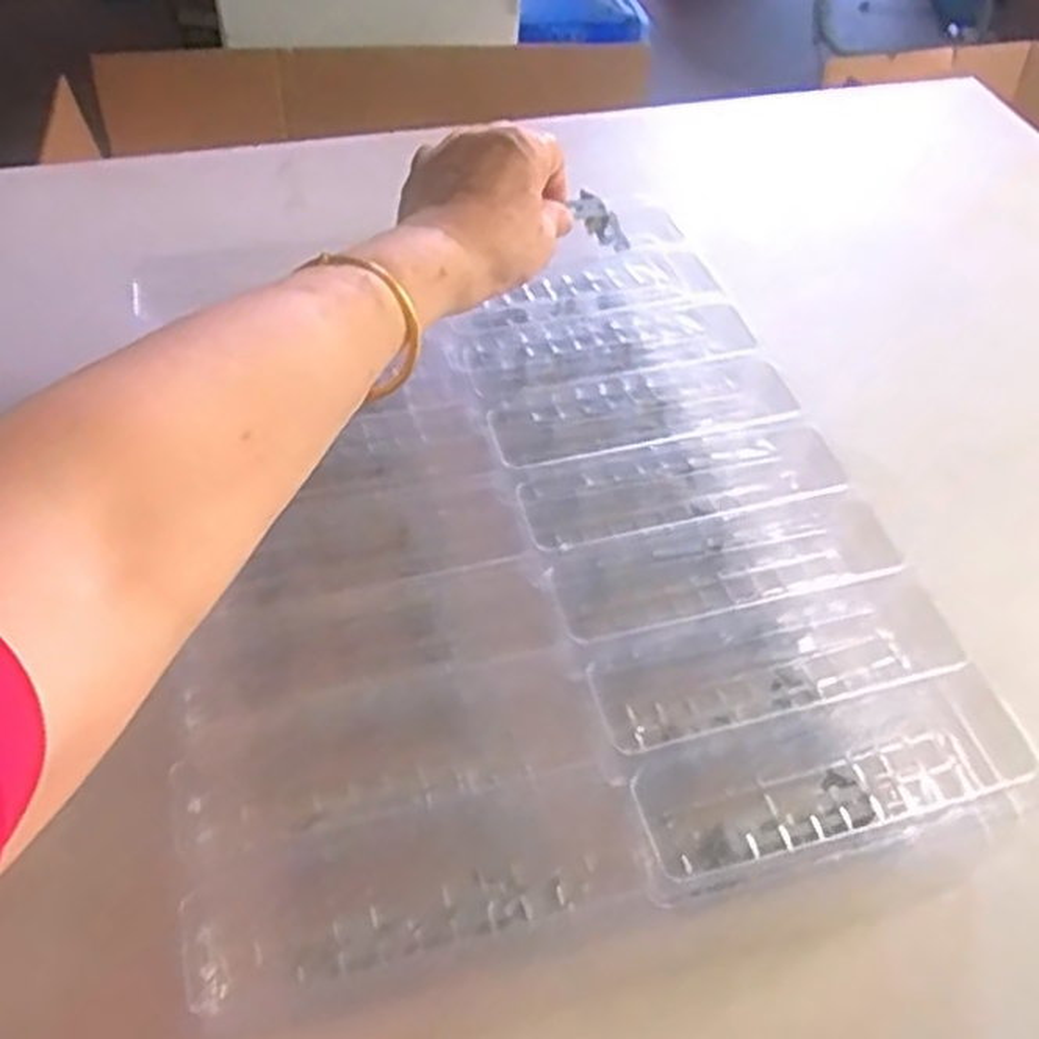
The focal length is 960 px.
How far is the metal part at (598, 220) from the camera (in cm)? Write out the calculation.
Opposite edges: (578, 192), (629, 247)
Physical span ≈ 4.6 cm
Apparent span = √((629 - 578)² + (247 - 192)²) = 75 px
Depth = focal length · physical span / apparent span = 960 · 4.6 / 75 = 58.9 cm
